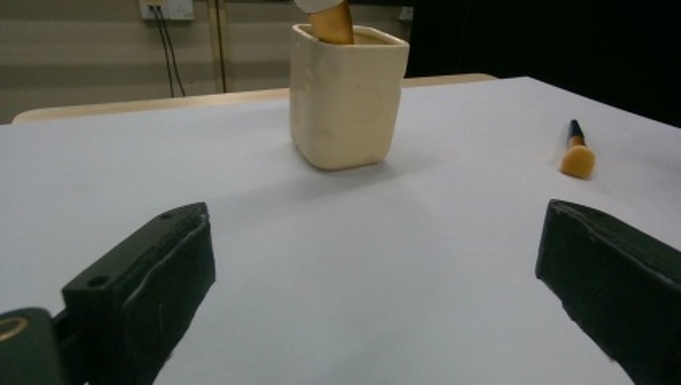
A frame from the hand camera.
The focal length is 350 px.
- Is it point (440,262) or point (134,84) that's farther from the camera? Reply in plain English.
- Point (134,84) sits farther back.
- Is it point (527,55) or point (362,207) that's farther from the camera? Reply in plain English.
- Point (527,55) sits farther back.
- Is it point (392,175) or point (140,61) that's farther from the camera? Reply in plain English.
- Point (140,61) sits farther back.
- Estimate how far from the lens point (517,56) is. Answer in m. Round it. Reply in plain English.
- The camera is 1.3 m from point (517,56).
